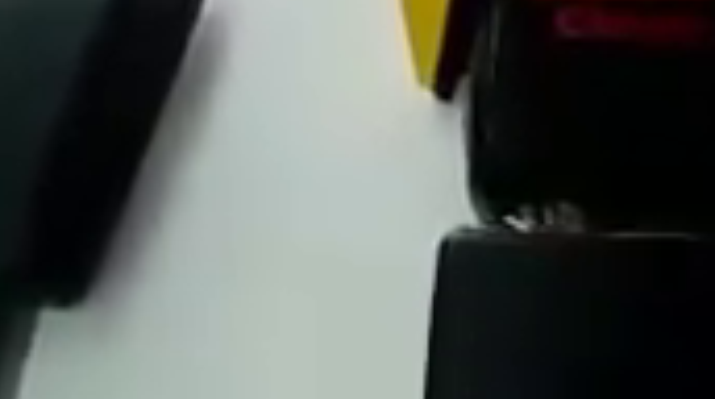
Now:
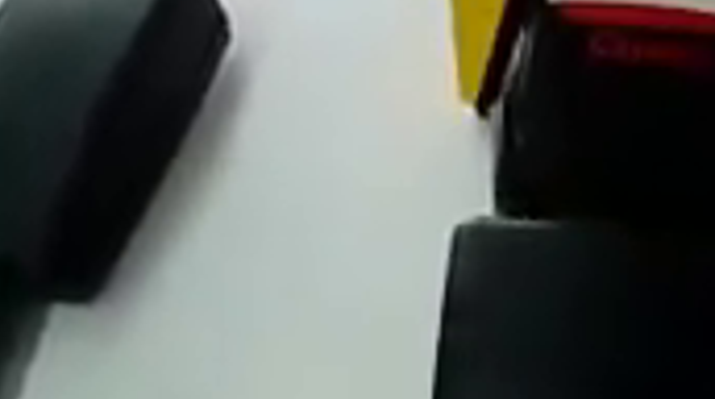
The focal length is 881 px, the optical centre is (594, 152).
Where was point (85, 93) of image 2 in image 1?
[52, 82]
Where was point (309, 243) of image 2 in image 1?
[298, 225]
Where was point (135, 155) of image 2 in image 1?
[111, 141]
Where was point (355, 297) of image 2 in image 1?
[348, 284]
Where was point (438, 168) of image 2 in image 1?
[431, 137]
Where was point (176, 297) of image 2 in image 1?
[165, 288]
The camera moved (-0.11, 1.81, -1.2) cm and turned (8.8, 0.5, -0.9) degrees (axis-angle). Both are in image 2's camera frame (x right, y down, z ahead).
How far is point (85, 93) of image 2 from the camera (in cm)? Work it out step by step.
Same point in image 1: (52, 82)
Lens distortion: too large to triangulate
Depth ≈ 14.7 cm
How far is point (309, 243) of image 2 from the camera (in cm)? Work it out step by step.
Same point in image 1: (298, 225)
Lens distortion: too large to triangulate
Depth ≈ 15.8 cm
